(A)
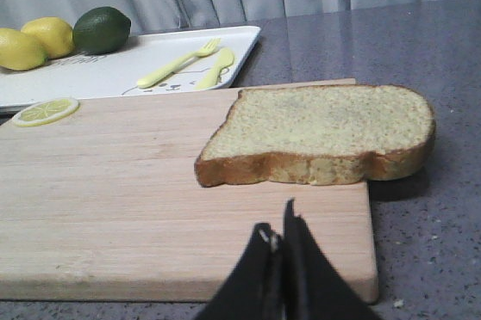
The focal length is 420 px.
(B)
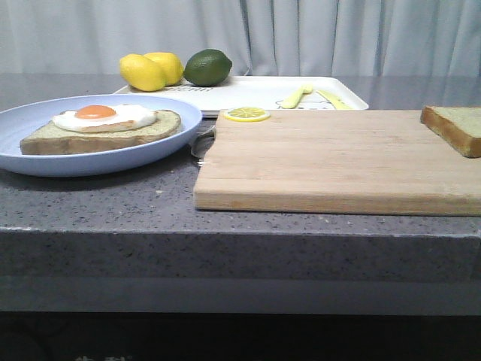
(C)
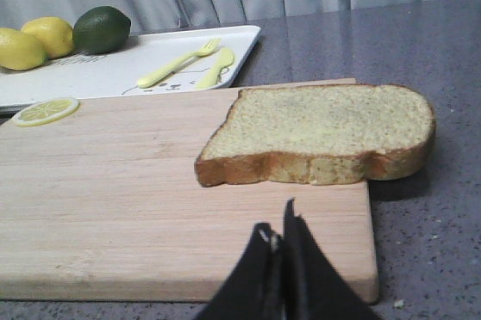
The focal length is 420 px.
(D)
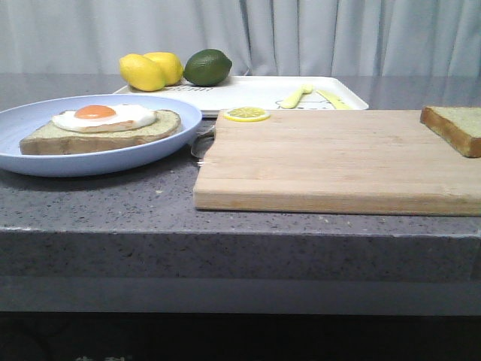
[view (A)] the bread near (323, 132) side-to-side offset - 2.8 cm to the right.
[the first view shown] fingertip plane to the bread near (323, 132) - 15.8 cm.
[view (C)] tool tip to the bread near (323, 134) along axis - 15.4 cm.
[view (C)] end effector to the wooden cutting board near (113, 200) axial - 13.2 cm.
